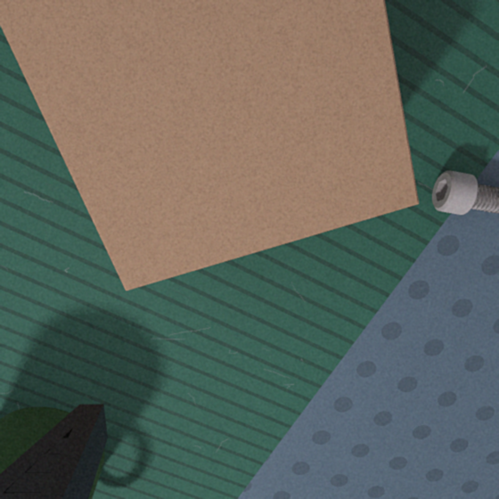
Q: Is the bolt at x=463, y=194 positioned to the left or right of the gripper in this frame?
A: To bring the tool in line with the bolt at x=463, y=194, nudge it right.
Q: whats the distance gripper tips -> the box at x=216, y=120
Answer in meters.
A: The box at x=216, y=120 lies roughly 0.126 m from the fingertips.
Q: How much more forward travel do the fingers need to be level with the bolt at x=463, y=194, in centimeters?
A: Ignoring sideways offset, the bolt at x=463, y=194 is ahead of the fingertips along the approach axis by 18.3 cm.
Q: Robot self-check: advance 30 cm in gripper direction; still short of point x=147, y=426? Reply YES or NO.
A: NO
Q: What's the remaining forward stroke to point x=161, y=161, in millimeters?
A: To be level with point x=161, y=161, the gripper must still advance 114 mm.
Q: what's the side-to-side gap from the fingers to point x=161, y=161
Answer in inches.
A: Measured left/right from the fingertips, point x=161, y=161 sits 2.1 in left.
